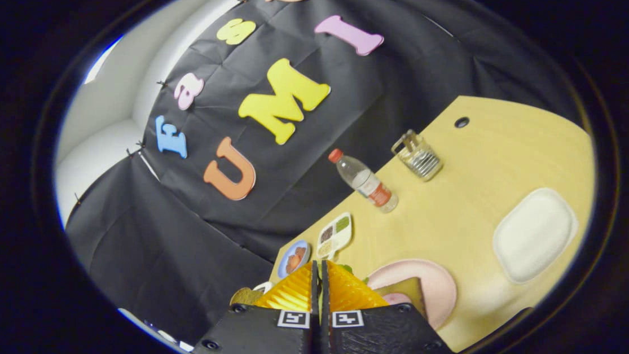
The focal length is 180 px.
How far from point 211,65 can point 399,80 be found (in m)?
0.955

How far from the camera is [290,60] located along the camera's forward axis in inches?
25.48

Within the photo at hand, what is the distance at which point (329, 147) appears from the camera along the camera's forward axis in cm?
80.7

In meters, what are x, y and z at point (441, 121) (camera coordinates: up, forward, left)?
(0.238, 0.514, -0.458)

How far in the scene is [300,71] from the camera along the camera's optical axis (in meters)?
0.673

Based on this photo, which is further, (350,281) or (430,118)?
(430,118)

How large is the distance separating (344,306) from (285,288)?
0.040 m

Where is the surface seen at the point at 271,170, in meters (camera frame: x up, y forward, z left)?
(0.036, 0.889, 0.217)

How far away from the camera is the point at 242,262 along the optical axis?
0.928m

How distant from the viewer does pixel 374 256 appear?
38.4 centimetres

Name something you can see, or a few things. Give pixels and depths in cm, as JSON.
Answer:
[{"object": "round pink plate", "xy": [440, 288], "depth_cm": 17.1}, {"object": "pale wooden tabletop", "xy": [469, 211], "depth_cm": 24.8}]

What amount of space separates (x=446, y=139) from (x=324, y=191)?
0.622m

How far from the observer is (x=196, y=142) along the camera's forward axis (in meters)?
0.873

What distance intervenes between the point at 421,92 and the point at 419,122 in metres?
0.167

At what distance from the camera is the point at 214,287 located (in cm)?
73.9

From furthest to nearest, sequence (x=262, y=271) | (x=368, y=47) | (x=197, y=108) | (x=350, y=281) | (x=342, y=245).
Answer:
1. (x=262, y=271)
2. (x=197, y=108)
3. (x=368, y=47)
4. (x=342, y=245)
5. (x=350, y=281)

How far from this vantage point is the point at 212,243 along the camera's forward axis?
898 mm

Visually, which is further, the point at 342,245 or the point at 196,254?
the point at 196,254
